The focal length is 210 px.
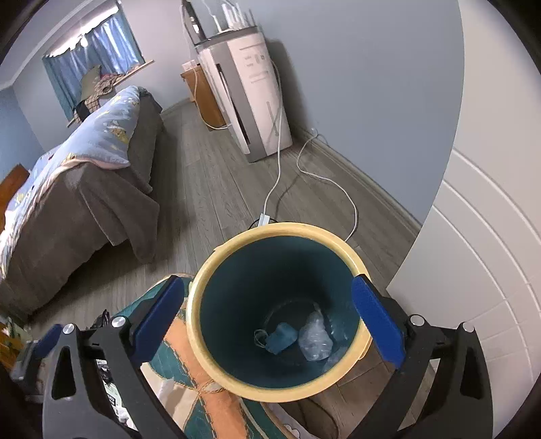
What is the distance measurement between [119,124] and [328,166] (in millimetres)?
1008

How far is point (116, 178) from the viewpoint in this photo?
2.011 feet

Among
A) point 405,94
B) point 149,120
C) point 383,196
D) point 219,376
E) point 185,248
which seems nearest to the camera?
point 219,376

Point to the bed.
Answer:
(78, 188)

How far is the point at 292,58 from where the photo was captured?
23.60 inches

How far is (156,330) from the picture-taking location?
72 mm

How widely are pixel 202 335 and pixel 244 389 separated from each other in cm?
9.9

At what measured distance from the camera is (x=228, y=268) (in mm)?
332

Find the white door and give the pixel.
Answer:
[490,270]

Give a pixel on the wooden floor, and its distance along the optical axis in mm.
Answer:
(216, 188), 891 mm

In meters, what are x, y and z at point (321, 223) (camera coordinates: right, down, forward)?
(0.167, 0.005, 0.636)

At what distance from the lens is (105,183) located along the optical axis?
561 mm

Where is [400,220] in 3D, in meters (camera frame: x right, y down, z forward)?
(0.384, -0.005, 0.517)

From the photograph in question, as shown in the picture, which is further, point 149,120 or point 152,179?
point 149,120

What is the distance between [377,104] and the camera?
39.6 cm

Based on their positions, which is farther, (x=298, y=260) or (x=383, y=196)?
(x=383, y=196)

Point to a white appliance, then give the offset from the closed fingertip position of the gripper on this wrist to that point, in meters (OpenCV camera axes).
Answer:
(252, 91), offset (-0.063, -0.555, 0.580)

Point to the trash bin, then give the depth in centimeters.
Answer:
(280,310), 47.7 centimeters

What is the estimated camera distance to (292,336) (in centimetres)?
40.0

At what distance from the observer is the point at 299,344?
1.296 feet

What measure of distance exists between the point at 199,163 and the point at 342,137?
2.567ft

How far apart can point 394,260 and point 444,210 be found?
0.341 m
